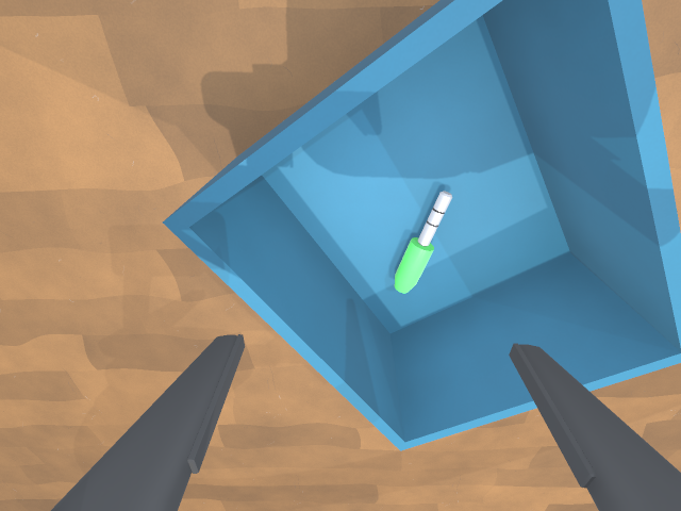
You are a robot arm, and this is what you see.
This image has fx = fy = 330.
[request] Is the point at <308, 127> nearer the camera than the plug at <420, 247>, or is it the reverse?
[reply] The point at <308, 127> and the plug at <420, 247> differ in depth, and the closer of them is the point at <308, 127>.
[request] Estimate how far from the lens the point at <600, 195> is. Answer in m.
[reply] Relative to the camera, the point at <600, 195> sits at a depth of 0.116 m.
[request] Tell me how far into the scene the point at <161, 296> sits, measured from the camera. Answer in m.
[reply] The z-distance from the camera to the point at <161, 296> is 0.212 m.
[request] How far back is the bin at <509, 236> relative to the point at <275, 240>, as seen by the camera, in m?
[reply] Relative to the camera, the bin at <509, 236> is deeper than the point at <275, 240> by 0.035 m.
[request] Compute the depth difference, the point at <40, 396> minus the point at <505, 198>. Answer in m.
[reply] The point at <40, 396> is more remote from the camera than the point at <505, 198> by 0.105 m.
